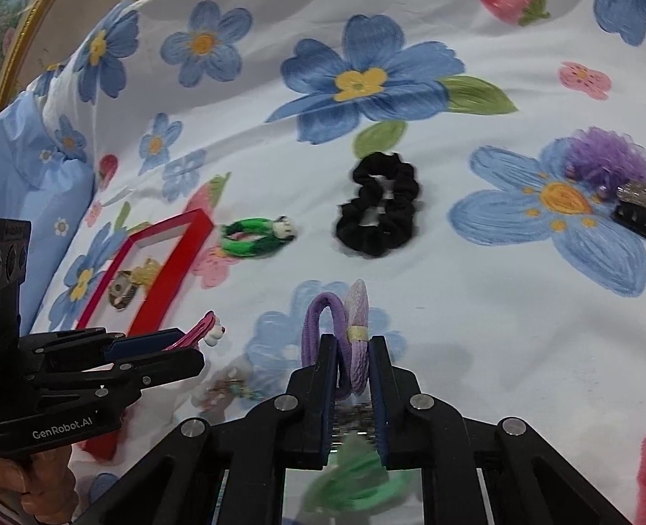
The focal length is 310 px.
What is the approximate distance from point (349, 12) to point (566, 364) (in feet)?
1.643

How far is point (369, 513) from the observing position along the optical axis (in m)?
0.102

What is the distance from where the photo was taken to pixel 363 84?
1.206 ft

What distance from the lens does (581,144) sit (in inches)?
6.23

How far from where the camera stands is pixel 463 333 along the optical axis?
146 mm

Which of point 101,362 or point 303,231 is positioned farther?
point 303,231

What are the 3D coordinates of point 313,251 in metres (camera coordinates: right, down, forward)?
(-0.007, -0.009, 0.231)

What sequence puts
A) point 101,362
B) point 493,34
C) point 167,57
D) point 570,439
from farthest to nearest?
point 167,57 > point 493,34 > point 101,362 > point 570,439

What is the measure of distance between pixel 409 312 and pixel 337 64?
1.315 feet

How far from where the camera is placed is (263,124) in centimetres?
38.2

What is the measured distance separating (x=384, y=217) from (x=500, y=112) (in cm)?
19.7

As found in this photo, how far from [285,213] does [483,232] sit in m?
0.170

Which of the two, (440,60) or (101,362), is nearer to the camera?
(101,362)

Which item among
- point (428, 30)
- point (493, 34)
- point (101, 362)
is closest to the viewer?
point (101, 362)

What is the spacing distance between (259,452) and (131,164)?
722 millimetres

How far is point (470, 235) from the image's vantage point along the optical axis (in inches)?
6.95

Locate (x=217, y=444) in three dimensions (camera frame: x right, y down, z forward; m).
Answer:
(-0.028, 0.045, 0.064)

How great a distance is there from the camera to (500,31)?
0.285 m

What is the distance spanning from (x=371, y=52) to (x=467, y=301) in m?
0.398

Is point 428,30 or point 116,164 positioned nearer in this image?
point 428,30

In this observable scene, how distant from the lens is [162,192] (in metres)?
0.471

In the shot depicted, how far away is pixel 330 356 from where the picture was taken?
10.2 cm

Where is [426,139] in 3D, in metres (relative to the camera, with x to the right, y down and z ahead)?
(0.096, -0.117, 0.261)
